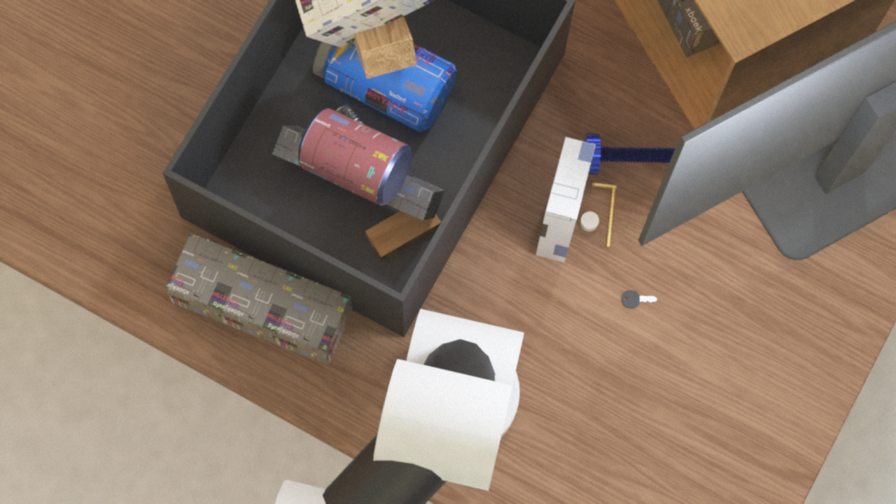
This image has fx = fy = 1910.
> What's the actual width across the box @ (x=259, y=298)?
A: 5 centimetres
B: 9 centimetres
B: 9 centimetres
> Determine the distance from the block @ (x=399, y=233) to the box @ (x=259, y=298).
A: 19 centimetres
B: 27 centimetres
A: 19 centimetres
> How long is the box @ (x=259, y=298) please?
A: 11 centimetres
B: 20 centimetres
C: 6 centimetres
B: 20 centimetres
